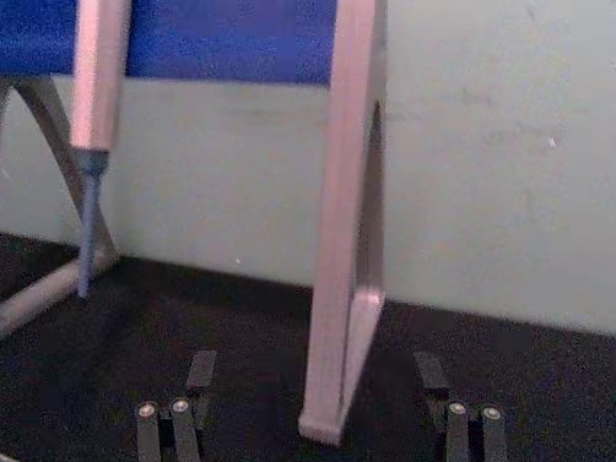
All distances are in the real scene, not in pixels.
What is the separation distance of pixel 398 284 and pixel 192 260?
212mm

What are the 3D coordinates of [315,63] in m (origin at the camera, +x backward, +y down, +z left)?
(-0.262, -0.093, -0.004)

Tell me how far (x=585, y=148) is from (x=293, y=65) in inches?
9.08

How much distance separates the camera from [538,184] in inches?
14.68

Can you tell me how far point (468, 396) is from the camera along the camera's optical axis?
32.9 centimetres

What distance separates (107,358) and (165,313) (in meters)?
0.067

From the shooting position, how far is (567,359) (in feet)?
1.196

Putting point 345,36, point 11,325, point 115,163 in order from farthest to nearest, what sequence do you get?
point 115,163 > point 11,325 > point 345,36

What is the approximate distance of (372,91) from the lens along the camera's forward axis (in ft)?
0.859

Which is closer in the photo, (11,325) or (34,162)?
(11,325)

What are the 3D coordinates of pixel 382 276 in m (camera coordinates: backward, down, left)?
(-0.407, 0.038, -0.062)

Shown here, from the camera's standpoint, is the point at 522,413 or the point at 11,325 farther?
the point at 11,325

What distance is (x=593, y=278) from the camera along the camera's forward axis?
386 millimetres

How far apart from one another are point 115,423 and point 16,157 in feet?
1.193

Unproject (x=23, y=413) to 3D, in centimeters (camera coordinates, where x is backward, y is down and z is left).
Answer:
(-31.1, 11.9, 18.5)

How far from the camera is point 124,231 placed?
0.513 metres

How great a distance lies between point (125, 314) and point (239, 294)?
3.97 inches

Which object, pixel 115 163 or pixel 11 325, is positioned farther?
pixel 115 163

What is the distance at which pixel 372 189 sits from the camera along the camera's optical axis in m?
0.359

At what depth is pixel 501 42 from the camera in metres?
0.345

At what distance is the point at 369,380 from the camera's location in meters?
0.344

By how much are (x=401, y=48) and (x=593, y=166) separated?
166mm

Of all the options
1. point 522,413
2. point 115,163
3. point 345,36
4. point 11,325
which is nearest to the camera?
point 345,36
